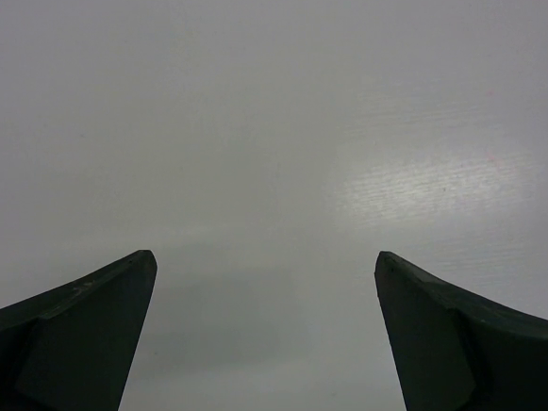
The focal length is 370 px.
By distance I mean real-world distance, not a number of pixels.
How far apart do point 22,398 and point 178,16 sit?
34.5cm

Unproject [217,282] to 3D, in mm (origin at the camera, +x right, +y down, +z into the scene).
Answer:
(-50, 67, 322)

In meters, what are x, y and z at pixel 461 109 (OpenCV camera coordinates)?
(0.165, -0.084, 0.322)

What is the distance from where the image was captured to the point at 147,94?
33.8 cm

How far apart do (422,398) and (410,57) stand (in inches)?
11.98

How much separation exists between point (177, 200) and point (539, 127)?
32.3 cm

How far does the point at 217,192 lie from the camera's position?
0.328 m

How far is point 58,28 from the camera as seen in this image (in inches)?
13.69

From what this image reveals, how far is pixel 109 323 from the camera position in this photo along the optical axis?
0.360ft

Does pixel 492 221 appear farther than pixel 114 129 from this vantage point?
No

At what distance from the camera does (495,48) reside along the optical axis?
1.063 ft

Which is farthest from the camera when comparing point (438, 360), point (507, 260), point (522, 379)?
point (507, 260)

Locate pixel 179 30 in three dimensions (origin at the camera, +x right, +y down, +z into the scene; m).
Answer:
(-0.086, -0.160, 0.341)

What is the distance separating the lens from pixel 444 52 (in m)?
0.326

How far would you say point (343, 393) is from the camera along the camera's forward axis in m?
0.309

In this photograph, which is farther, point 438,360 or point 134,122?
point 134,122

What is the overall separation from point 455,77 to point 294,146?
0.505 ft

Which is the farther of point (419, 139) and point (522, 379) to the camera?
point (419, 139)

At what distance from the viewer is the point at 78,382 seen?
0.305ft

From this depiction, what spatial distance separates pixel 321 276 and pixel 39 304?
9.89 inches

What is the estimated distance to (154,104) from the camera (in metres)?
0.337

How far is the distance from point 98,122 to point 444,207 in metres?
0.319

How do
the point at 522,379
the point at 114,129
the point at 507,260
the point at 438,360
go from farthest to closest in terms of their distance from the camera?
the point at 114,129, the point at 507,260, the point at 438,360, the point at 522,379
